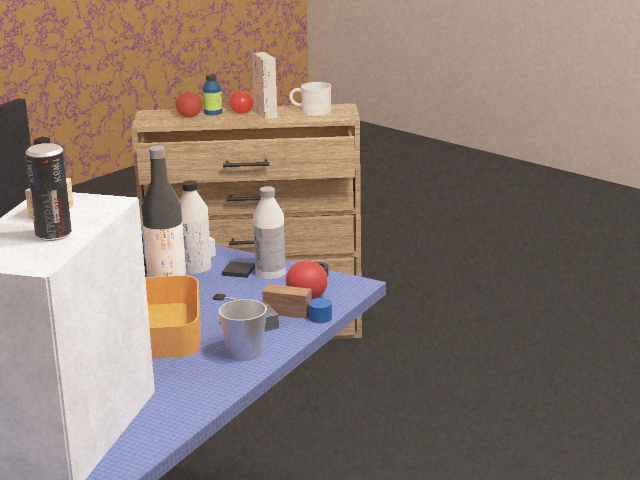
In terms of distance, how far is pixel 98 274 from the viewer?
1.81 meters

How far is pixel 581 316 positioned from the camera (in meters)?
3.85

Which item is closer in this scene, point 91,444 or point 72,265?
point 72,265

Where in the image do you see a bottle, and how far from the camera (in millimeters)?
(269, 236), 2441 millimeters

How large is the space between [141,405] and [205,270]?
0.55 metres

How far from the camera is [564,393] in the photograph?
3.40m

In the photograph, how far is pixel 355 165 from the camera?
352.7 cm

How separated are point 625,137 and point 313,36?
170.0cm

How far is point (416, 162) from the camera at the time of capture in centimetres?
524.2

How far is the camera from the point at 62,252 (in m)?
1.74

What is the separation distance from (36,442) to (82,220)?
1.102 feet

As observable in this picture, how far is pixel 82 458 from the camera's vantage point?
180.7cm

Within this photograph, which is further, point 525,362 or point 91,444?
point 525,362

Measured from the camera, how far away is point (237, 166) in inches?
132.59

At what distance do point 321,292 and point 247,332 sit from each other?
27.0cm

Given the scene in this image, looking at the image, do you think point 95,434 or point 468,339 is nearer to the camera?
point 95,434

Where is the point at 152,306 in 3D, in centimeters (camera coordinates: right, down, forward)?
(-32.4, 12.8, 236.2)

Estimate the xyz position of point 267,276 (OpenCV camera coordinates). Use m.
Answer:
(-0.106, 0.074, 2.475)

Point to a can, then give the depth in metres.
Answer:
(48,191), 1.742 metres
